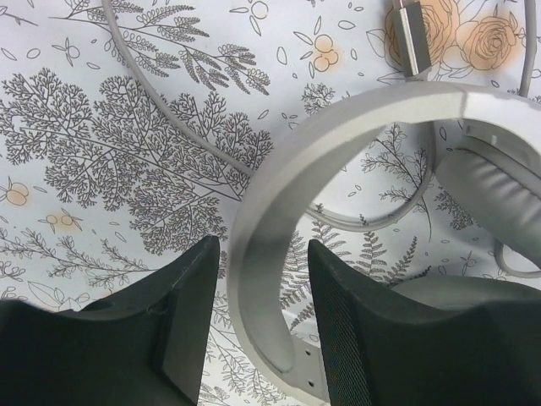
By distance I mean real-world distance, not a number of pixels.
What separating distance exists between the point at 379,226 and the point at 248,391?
17.2 cm

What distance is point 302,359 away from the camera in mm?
218

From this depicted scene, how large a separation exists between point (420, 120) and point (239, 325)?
127 millimetres

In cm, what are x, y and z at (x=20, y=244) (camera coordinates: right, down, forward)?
(-15.4, 2.5, 20.8)

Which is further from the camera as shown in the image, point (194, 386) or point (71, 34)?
point (71, 34)

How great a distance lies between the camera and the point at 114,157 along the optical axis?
0.190 metres

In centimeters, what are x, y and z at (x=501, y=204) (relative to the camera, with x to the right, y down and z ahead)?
(10.3, -0.1, 14.1)

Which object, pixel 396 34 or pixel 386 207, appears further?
pixel 386 207

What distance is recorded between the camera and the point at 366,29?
172 millimetres

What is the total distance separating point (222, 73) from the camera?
0.578 ft

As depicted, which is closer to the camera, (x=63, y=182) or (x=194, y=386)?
(x=194, y=386)

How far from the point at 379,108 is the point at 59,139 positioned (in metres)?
0.170

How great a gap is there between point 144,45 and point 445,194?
0.197 m

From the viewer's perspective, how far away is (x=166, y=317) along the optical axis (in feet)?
0.248

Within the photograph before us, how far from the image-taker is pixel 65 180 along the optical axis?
0.635 ft

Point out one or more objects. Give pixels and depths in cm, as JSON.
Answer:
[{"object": "grey headband", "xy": [338, 127], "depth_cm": 12.5}, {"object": "ear cup", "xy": [499, 194], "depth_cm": 14.2}]

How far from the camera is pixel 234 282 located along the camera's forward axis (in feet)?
0.515

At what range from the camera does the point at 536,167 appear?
0.127m
